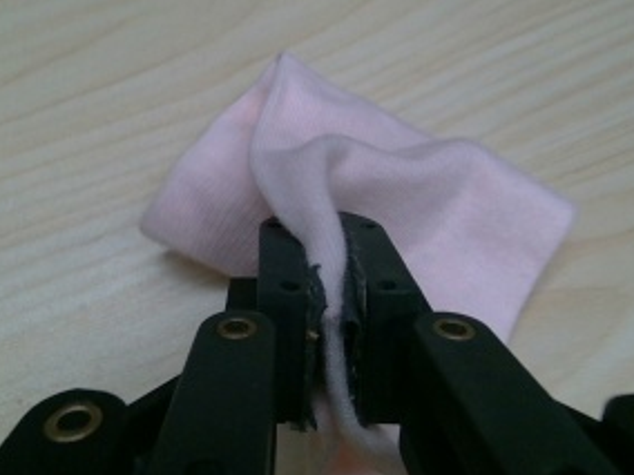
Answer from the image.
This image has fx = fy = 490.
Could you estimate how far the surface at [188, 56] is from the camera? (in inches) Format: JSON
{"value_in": 5.8}
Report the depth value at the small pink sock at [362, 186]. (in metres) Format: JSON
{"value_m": 0.105}
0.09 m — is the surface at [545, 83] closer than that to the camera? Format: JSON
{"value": false}
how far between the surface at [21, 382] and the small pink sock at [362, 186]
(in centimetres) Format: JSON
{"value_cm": 9.2}
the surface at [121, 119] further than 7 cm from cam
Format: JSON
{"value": true}
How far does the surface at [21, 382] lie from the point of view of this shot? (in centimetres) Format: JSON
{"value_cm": 11.0}
